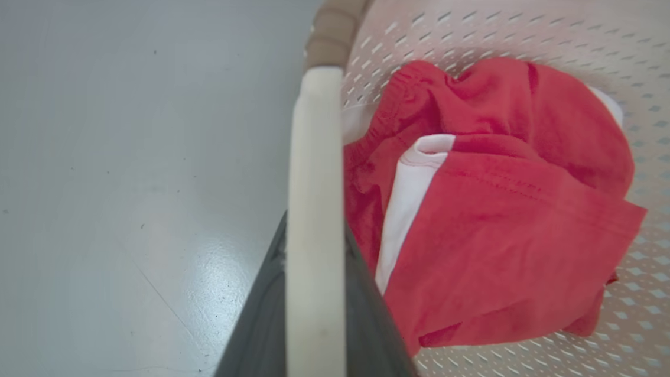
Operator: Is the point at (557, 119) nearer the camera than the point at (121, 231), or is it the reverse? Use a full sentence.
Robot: The point at (557, 119) and the point at (121, 231) differ in depth, and the closer of them is the point at (557, 119).
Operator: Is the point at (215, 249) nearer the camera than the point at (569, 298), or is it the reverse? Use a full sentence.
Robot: The point at (215, 249) and the point at (569, 298) differ in depth, and the closer of them is the point at (569, 298).
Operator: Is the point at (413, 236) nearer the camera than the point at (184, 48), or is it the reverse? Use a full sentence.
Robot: The point at (413, 236) and the point at (184, 48) differ in depth, and the closer of them is the point at (413, 236).
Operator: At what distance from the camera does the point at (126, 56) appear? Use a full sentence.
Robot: The camera depth at the point at (126, 56) is 19.5 centimetres.
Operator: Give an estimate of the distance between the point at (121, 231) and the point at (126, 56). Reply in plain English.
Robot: Straight-line distance, the point at (121, 231) to the point at (126, 56): 13.0 centimetres.
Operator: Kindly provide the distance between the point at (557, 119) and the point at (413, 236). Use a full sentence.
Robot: As the crow flies, the point at (557, 119) to the point at (413, 236) is 10.5 centimetres.
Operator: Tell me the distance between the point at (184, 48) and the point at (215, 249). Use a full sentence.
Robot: The segment joining the point at (184, 48) and the point at (215, 249) has a length of 15.3 centimetres.
